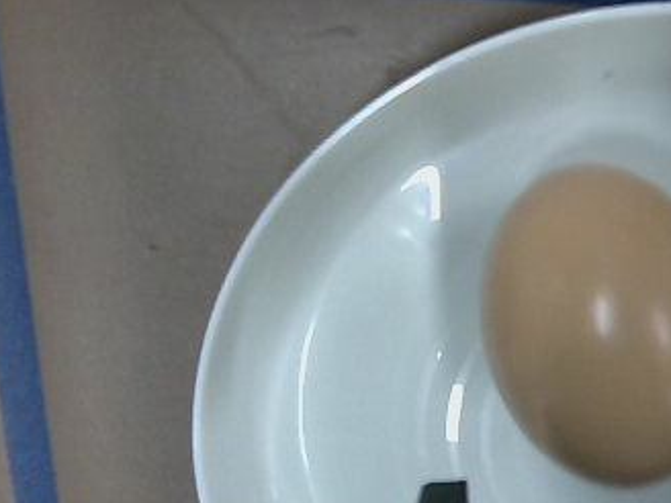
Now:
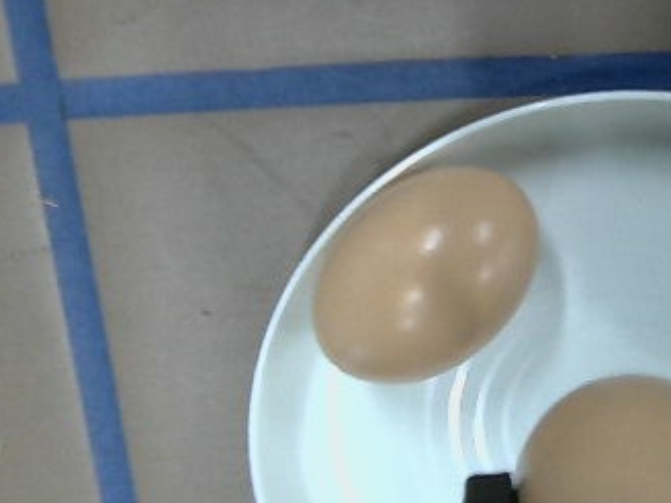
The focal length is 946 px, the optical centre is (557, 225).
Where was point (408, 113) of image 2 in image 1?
[432, 10]
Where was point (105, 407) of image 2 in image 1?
[16, 349]
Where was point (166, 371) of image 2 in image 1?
[96, 311]
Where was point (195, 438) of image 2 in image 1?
[126, 398]
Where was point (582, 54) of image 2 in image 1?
out of view
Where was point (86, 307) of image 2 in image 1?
[0, 221]
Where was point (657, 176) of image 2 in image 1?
out of view
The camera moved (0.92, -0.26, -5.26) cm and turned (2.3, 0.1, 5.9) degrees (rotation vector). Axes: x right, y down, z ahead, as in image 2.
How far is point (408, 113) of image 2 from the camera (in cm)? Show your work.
Match in image 1: (432, 10)
Lens distortion: small
Without the rotation = (432, 10) rotated by (-2.3, -0.1, -5.9) degrees = (412, 63)
Disparity in y = 63 − 113 = -50 px
Pixels from centre = 63 − 225 = -162 px
Depth = (focal length × move down − pixels from centre × move ahead) ÷ disparity = (946 × (-0.26) − (-162) × (-5.26)) ÷ (-50) = (-245.96 − 852.12) ÷ (-50) = -1098.08 ÷ (-50) = 22.0 cm
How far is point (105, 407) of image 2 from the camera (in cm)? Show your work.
Match in image 1: (16, 349)
Lens distortion: small
Without the rotation = (16, 349) rotated by (-2.3, -0.1, -5.9) degrees = (28, 444)
Disparity in x = 28 − 105 = -77 px
Pixels from centre = 28 − 557 = -529 px
Depth = (focal length × move right − pixels from centre × move ahead) ÷ disparity = (946 × 0.92 − (-529) × (-5.26)) ÷ (-77) = (870.32 − 2782.54) ÷ (-77) = -1912.22 ÷ (-77) = 24.8 cm
